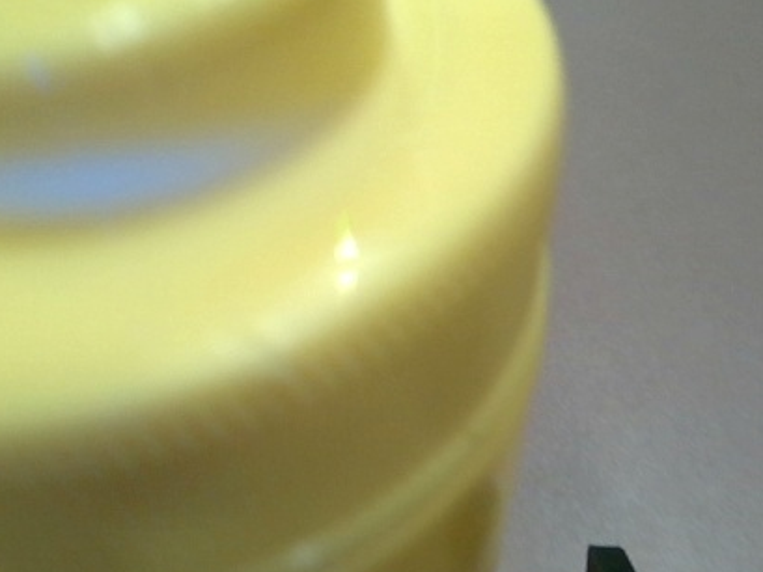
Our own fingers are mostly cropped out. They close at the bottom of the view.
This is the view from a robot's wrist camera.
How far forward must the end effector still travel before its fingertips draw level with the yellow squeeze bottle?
0.012 metres
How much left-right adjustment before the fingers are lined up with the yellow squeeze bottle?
left by 0.043 metres
